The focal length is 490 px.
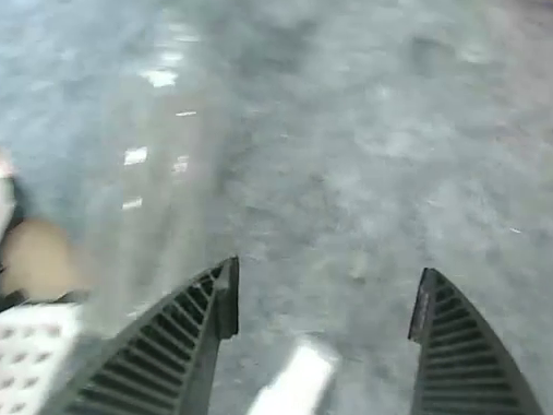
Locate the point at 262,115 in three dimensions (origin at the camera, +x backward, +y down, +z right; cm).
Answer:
(-20.5, -3.9, -0.6)

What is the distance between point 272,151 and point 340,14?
6.4cm

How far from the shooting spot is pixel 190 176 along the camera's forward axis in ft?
0.68

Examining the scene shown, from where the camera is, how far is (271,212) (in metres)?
0.20

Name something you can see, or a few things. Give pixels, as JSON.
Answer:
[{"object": "clear bottle", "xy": [151, 165]}]

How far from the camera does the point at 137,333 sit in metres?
0.10

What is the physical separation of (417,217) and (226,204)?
0.08 meters

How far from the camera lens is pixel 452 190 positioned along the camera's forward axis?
0.20m

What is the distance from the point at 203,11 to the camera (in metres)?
0.21

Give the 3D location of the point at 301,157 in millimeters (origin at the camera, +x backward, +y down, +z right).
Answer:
(-203, -21, 10)

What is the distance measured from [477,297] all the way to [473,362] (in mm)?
111

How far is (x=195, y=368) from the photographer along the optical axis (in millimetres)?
100

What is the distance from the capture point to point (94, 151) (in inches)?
8.23

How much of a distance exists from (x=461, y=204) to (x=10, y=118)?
0.19 meters

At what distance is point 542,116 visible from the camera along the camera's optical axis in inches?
7.86
